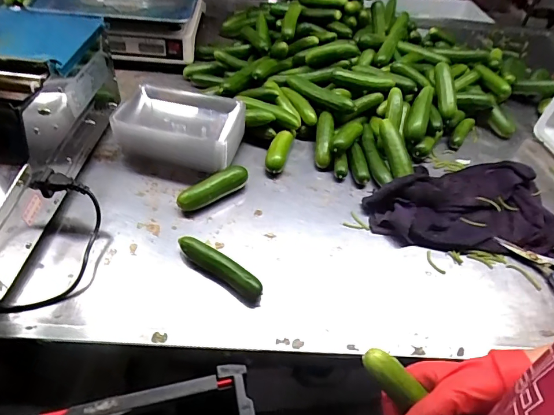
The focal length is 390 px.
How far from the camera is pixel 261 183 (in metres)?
0.668

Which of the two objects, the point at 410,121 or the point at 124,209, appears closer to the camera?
the point at 124,209

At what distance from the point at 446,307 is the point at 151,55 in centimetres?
76.8

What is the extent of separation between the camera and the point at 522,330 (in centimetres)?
53.7

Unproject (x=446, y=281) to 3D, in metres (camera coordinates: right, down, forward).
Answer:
(0.247, 0.108, 0.576)

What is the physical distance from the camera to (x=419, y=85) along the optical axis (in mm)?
775

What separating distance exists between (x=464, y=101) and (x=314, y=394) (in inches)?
28.20

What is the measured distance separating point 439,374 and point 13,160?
567 millimetres

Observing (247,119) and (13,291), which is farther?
(247,119)

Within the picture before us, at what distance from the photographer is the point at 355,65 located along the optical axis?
80.7 centimetres

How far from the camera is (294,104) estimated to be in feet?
2.479

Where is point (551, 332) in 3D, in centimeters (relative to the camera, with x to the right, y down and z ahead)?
(36.6, 16.7, 52.5)

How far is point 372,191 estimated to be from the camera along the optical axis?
2.200 ft

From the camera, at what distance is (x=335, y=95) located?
0.748 meters

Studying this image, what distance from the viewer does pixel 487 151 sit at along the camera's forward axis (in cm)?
81.0

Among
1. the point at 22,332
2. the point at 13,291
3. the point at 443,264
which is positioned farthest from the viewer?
the point at 443,264

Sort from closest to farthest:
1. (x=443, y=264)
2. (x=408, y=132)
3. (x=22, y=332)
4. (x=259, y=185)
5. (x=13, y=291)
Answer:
(x=22, y=332) < (x=13, y=291) < (x=443, y=264) < (x=259, y=185) < (x=408, y=132)

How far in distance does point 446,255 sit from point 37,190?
23.41 inches

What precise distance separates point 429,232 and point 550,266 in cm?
18.7

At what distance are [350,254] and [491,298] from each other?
0.681 feet

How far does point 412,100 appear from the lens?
781 millimetres

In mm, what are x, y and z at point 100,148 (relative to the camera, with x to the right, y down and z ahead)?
(-318, -106, 712)

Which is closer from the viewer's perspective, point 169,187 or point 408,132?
point 169,187
